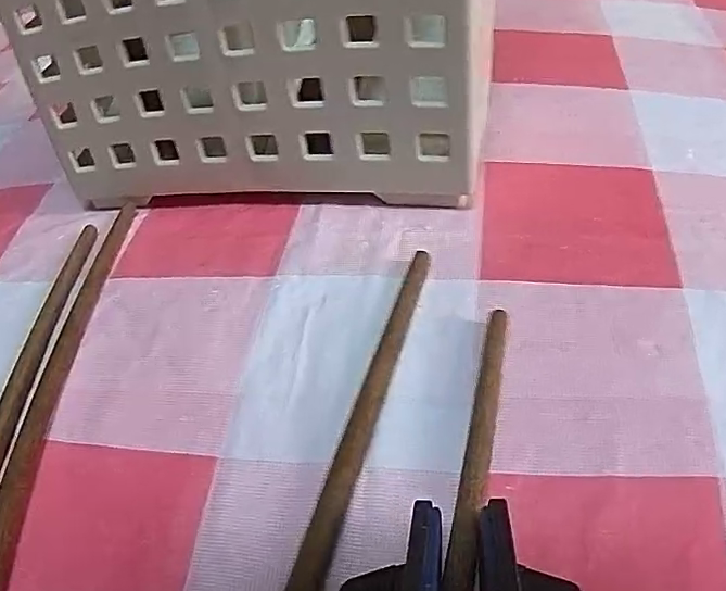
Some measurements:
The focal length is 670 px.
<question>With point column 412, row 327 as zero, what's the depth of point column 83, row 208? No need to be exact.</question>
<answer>approx. 6 centimeters</answer>
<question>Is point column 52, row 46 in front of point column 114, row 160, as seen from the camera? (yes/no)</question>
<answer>yes</answer>
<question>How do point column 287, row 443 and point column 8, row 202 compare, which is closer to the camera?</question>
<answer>point column 287, row 443</answer>
